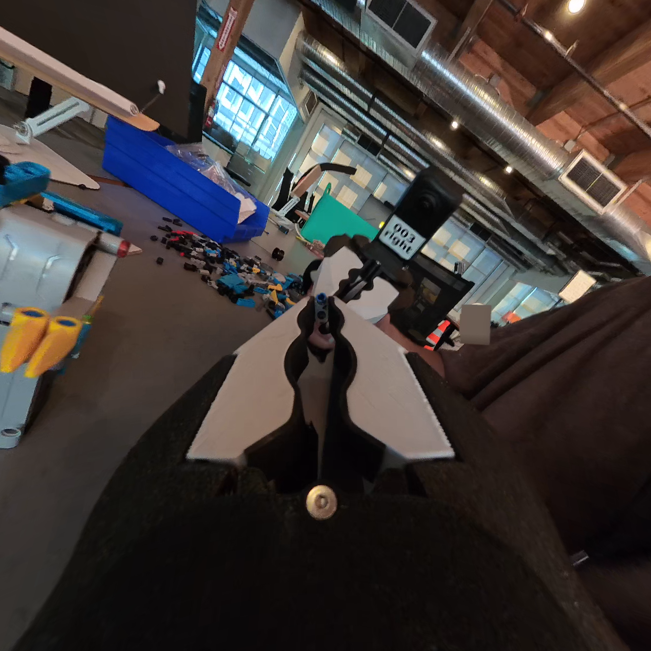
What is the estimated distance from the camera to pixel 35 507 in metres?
0.122

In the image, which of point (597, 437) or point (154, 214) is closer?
point (597, 437)

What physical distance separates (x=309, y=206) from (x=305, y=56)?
10.770 ft

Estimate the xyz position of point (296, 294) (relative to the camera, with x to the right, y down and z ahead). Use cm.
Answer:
(-5.8, -6.2, 55.5)

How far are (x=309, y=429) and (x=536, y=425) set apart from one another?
9.58 inches

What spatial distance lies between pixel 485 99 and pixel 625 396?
389.4cm

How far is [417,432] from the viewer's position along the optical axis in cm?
6.9

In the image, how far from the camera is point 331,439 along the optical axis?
259 millimetres

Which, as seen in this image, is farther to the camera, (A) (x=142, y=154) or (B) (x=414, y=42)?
(B) (x=414, y=42)

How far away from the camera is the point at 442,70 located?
2.834 meters

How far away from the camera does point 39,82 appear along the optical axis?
1.579 meters

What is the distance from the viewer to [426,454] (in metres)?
0.064

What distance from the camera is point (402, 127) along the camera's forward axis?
461.9 cm

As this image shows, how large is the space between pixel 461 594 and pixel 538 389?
35.4 cm

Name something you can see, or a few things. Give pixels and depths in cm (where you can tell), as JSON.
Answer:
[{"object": "blue pin", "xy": [320, 306]}, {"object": "blue bin", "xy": [176, 186], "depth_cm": 53.0}]

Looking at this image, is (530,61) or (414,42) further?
(530,61)

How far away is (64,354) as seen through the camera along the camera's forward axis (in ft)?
0.273

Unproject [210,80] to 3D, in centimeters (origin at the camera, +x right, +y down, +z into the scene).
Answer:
(-148.7, -316.0, 352.8)
